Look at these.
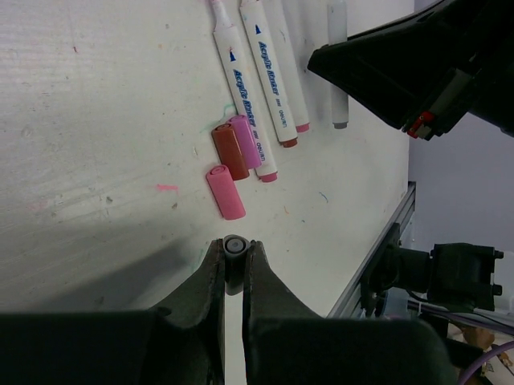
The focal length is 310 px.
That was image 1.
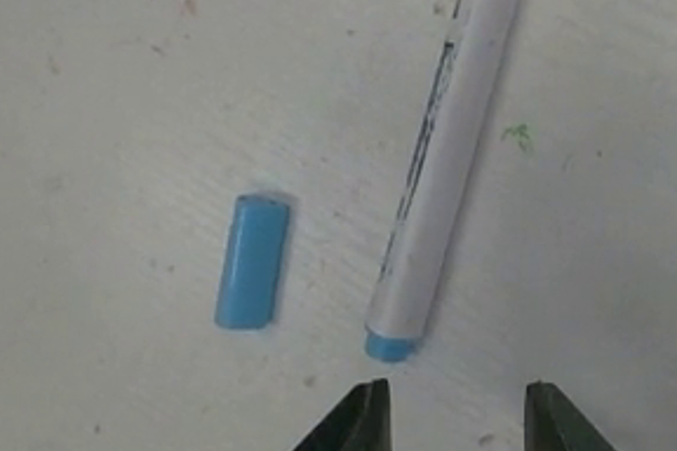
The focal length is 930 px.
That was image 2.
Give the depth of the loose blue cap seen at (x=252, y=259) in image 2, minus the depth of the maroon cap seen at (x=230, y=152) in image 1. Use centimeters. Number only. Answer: 4.7
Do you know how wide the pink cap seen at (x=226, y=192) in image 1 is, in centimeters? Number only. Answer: 1.2
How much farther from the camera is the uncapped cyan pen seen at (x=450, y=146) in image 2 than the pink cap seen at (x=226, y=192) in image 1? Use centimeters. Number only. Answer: 3.8
